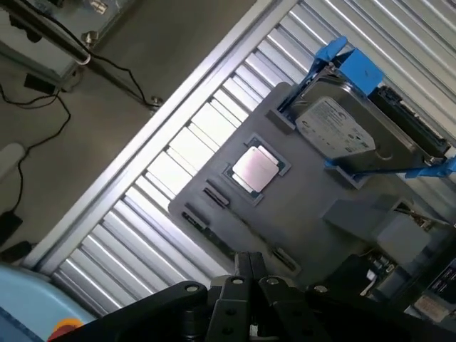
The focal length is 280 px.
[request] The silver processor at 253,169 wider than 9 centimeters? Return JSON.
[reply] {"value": false}
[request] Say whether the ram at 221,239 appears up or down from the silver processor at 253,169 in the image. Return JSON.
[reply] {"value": "down"}
